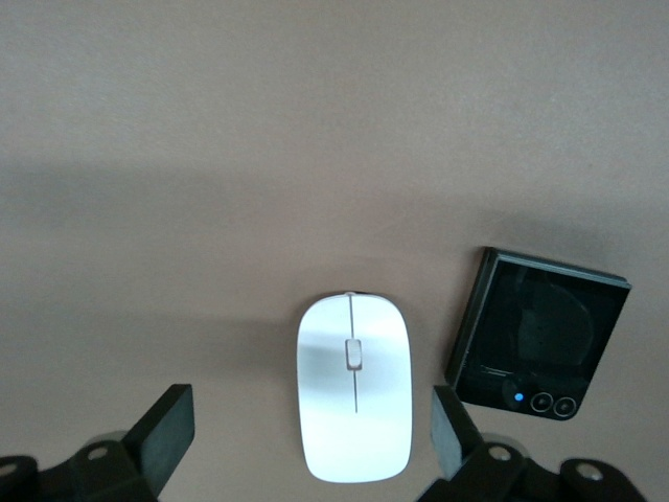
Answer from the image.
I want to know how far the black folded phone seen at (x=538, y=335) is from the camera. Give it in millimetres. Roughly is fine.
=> 203
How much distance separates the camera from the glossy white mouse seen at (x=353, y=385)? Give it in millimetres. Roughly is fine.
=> 198
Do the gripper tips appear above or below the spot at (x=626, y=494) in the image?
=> above
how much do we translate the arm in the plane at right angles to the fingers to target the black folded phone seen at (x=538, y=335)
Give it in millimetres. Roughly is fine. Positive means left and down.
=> -111, -19
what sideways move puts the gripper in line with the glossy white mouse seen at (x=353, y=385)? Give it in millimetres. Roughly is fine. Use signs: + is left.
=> -18
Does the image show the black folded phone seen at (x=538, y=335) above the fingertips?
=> yes
